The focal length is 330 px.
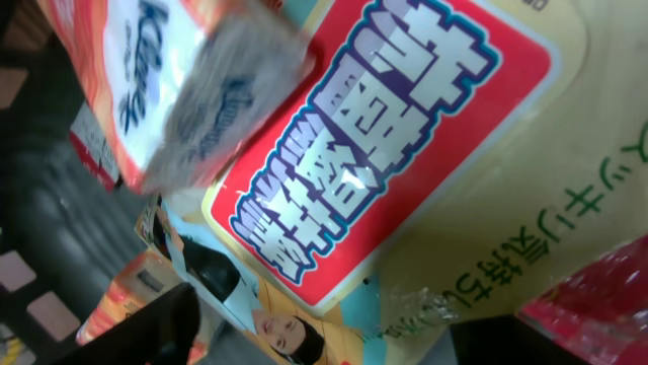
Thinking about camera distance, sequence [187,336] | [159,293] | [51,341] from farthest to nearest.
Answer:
[51,341] > [159,293] > [187,336]

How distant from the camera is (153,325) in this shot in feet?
0.23

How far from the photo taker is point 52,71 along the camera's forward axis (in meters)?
0.14

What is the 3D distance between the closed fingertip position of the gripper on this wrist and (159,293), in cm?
8.2

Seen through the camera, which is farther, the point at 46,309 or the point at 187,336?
the point at 46,309

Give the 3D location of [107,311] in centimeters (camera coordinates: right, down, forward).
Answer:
(-9.5, 5.6, 14.2)

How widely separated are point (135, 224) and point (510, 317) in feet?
0.56

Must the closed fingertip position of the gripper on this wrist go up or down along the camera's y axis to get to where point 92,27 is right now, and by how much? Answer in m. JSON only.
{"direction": "up", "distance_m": 0.065}

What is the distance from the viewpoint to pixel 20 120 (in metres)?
0.16

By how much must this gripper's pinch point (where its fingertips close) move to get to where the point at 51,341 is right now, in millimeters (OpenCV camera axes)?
(-145, 50, 78)

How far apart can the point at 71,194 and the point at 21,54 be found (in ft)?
0.24

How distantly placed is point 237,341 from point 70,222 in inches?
4.58

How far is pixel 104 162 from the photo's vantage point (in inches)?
6.08

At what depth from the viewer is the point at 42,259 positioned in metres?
0.18

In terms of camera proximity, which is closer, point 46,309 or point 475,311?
point 475,311

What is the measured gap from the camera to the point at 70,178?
17.4 cm

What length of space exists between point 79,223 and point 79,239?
0.035 feet

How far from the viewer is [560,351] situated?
59 mm

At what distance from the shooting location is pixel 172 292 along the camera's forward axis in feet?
0.27

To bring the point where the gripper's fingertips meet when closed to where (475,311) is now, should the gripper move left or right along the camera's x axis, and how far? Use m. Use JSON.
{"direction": "right", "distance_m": 0.034}

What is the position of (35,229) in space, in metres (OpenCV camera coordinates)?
(-0.162, 0.026, 0.182)

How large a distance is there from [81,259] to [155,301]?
152 mm

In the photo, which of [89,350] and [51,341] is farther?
[51,341]

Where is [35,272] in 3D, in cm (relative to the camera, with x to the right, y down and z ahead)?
(-16.0, 4.9, 18.0)

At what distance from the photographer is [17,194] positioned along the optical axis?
0.580ft

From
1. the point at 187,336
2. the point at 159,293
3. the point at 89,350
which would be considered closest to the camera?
the point at 89,350

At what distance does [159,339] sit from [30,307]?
158 millimetres
